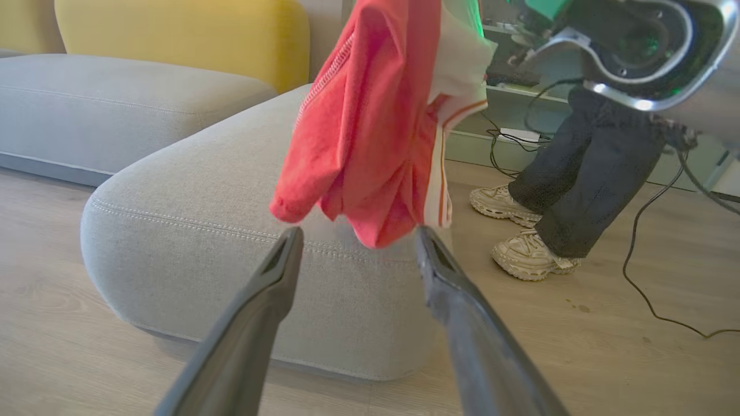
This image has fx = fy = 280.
* **estimated depth of pixel x=374, y=304 (mm):** 360
* **estimated depth of the garment at pixel x=370, y=127 (mm):** 175
* **estimated depth of pixel x=234, y=51 (mm):** 1152
* **estimated depth of pixel x=190, y=245 (mm):** 374
* **estimated depth of pixel x=98, y=170 (mm):** 823
* **estimated depth of pixel x=654, y=131 (mm):** 603
* **camera depth of pixel x=175, y=54 (mm):** 1186
